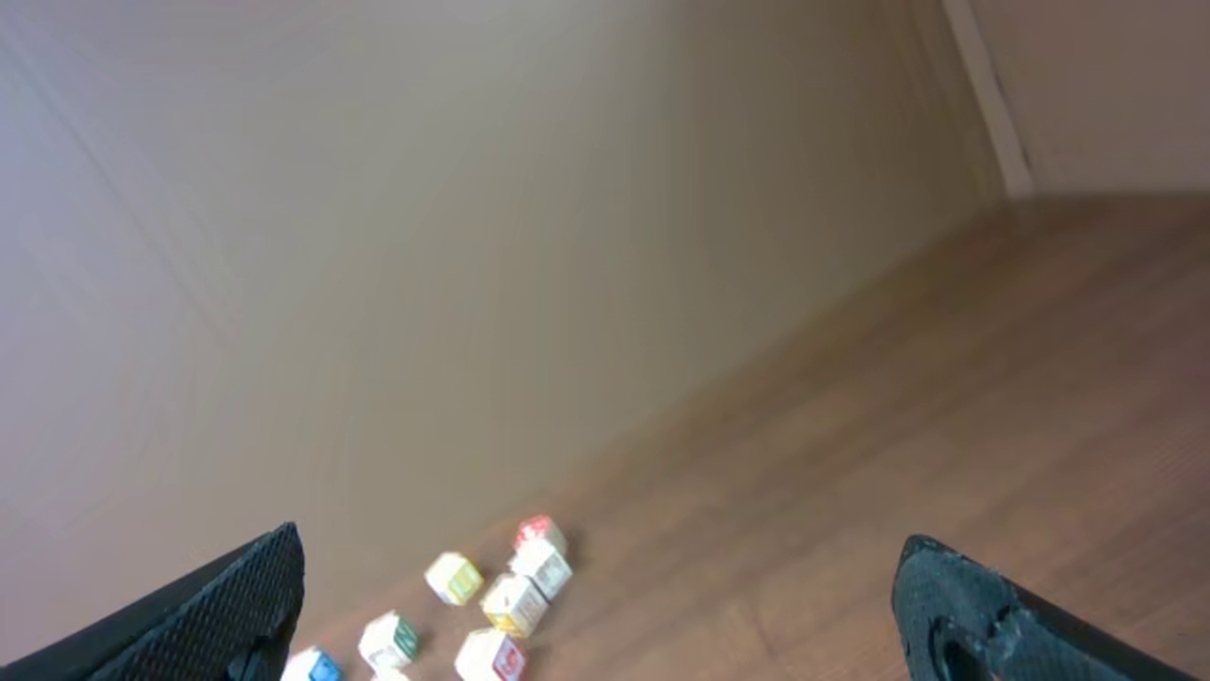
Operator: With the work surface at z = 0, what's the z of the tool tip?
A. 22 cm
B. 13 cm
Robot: A.
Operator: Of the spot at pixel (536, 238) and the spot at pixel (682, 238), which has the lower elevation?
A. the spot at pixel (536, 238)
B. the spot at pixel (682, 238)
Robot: B.
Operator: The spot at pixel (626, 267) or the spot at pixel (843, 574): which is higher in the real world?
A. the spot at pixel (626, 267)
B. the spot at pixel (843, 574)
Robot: A.
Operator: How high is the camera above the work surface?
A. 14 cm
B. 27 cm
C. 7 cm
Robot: B.
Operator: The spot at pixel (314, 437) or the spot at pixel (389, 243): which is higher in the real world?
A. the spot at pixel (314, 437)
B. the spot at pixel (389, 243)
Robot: B.
